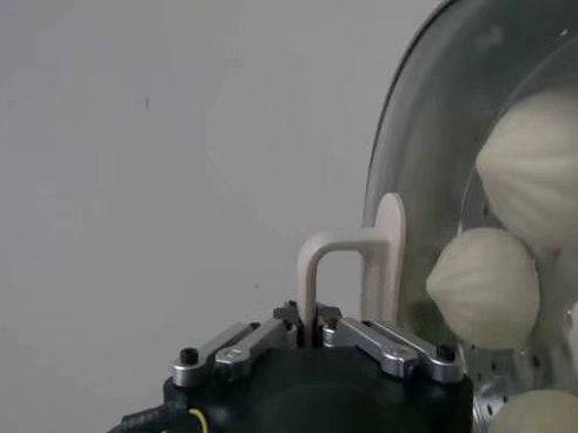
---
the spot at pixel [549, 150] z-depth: 6.7 in.
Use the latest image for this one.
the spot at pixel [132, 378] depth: 19.7 in.
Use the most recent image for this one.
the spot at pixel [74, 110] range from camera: 18.4 in.
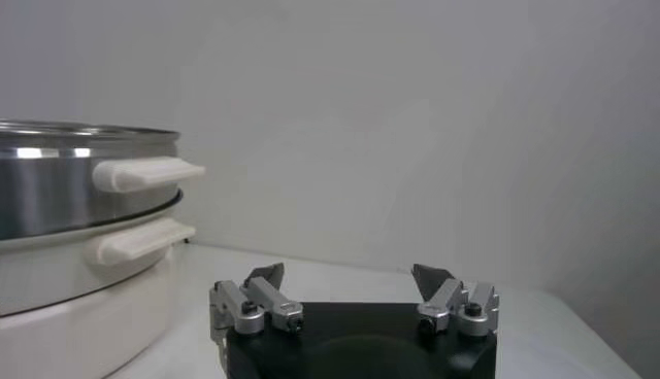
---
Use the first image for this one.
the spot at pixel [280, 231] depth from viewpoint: 19.0 in.
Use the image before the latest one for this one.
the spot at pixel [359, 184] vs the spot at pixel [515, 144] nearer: The spot at pixel [515, 144].
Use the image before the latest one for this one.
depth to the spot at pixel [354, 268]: 19.2 in.
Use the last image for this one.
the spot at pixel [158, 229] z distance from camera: 12.0 in.
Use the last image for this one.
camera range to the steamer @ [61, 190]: 9.4 in.
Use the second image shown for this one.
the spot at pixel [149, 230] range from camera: 11.7 in.
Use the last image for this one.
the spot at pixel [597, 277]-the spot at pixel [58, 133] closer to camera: The spot at pixel [58, 133].
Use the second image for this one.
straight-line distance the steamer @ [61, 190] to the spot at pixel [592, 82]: 25.0 in.
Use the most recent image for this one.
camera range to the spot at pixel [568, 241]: 20.7 in.
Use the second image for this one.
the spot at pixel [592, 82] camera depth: 19.0 in.
